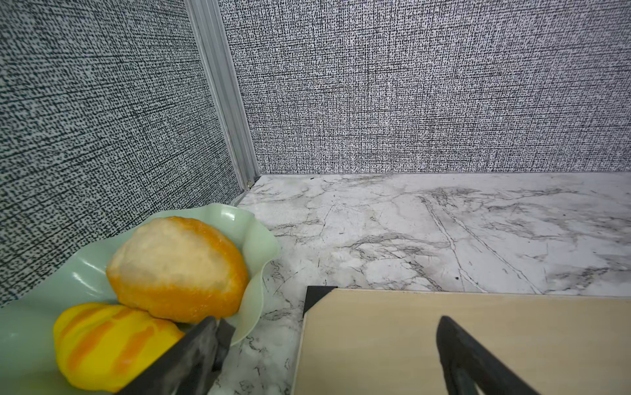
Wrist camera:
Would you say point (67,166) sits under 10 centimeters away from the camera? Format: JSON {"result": false}
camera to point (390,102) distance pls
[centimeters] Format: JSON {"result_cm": 43.7}
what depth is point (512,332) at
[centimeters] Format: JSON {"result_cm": 19.1}
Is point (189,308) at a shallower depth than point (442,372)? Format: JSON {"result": false}
